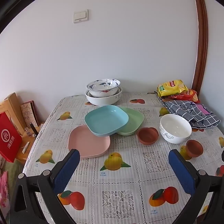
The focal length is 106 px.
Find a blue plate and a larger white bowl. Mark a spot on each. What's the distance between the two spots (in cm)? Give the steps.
Blue plate: pixel (106, 120), depth ≈ 39.7 cm
Larger white bowl: pixel (103, 99), depth ≈ 47.3 cm
Difference in the image plane ≈ 10.0 cm
Depth difference = 47.3 - 39.7 = 7.6 cm
Total distance = sqrt(difference in the image plane^2 + depth difference^2) = sqrt(10.0^2 + 7.6^2) = 12.6 cm
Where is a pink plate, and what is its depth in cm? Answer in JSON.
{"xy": [89, 143], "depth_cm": 34.4}
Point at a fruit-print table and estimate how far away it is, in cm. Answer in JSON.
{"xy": [122, 194], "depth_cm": 22.0}
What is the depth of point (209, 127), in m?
0.40
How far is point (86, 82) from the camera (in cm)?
61.1
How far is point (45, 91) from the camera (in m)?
0.59
